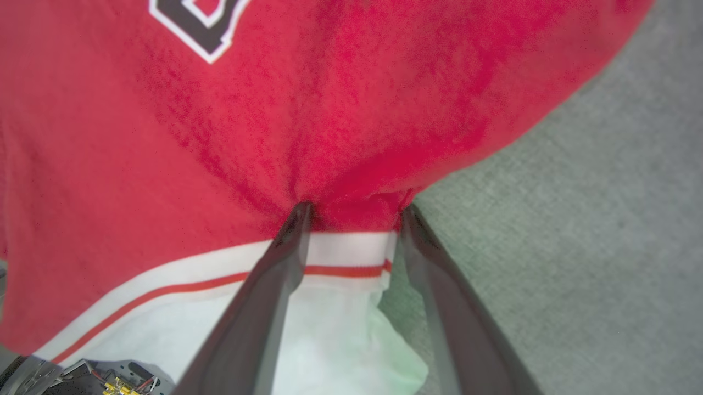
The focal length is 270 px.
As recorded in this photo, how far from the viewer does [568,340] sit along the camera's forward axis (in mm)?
113

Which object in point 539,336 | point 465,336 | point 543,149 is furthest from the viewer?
point 539,336

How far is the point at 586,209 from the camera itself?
9.3 centimetres

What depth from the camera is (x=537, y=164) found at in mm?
88

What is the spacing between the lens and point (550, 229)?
0.096m

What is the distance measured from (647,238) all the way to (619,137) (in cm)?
4.5

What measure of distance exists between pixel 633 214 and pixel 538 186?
41 millimetres

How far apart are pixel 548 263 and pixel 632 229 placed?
0.034 meters

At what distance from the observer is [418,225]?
3.67 inches

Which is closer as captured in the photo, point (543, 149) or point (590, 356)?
point (543, 149)

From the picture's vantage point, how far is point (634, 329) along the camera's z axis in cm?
11.1

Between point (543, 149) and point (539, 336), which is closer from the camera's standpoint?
point (543, 149)

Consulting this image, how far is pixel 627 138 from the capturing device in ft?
0.280

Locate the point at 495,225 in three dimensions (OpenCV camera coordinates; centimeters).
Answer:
(5.2, 1.1, 9.6)

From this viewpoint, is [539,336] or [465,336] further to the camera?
[539,336]

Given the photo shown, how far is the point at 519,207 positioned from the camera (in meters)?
0.093

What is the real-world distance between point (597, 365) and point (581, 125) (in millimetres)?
116

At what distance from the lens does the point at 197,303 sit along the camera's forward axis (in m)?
0.138

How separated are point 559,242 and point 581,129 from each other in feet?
0.137

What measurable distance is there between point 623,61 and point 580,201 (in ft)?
0.152

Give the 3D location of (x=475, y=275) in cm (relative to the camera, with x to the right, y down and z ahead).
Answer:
(4.9, 3.1, 10.2)

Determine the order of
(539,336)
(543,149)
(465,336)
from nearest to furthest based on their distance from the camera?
(465,336)
(543,149)
(539,336)

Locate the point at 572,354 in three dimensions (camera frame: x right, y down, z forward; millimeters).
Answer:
(101, 73, 116)
